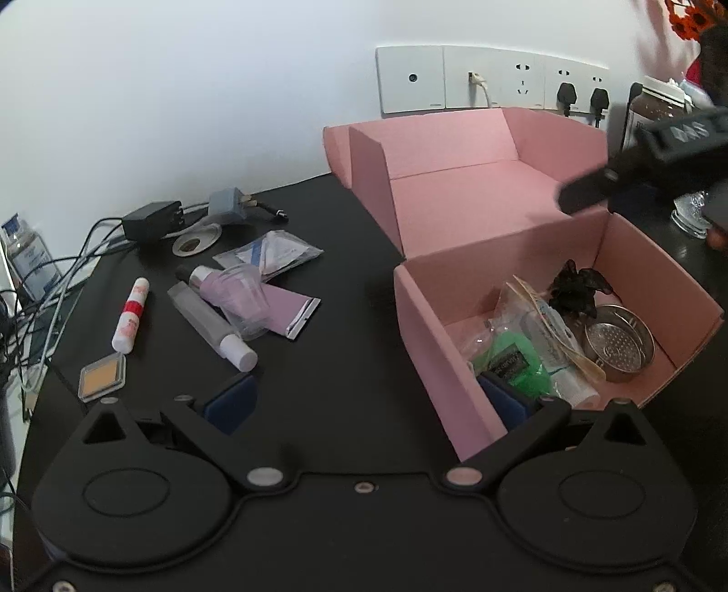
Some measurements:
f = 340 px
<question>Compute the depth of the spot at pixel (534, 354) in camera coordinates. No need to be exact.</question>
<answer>Estimated at 15 cm.</answer>
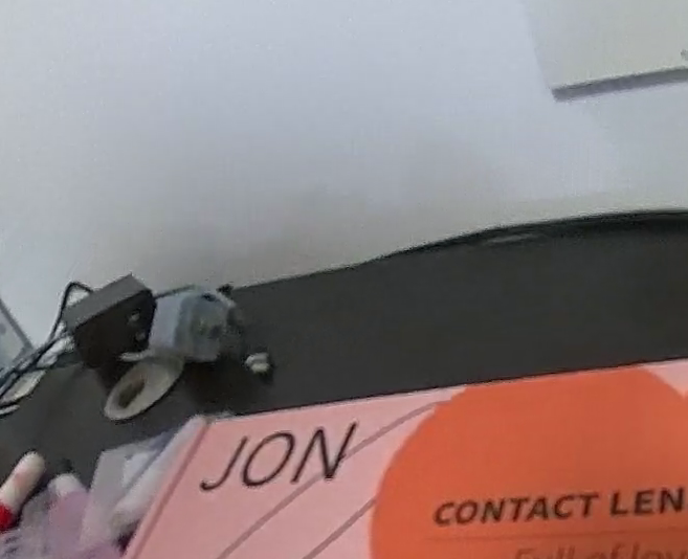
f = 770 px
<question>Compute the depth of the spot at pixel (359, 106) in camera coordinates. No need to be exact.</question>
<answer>Estimated at 40 cm.</answer>
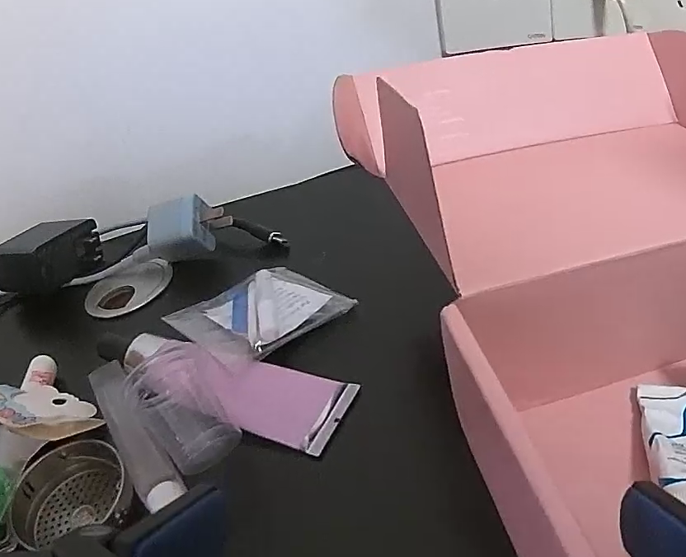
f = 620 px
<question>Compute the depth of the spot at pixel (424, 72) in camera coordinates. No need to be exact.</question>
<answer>Estimated at 27 cm.</answer>
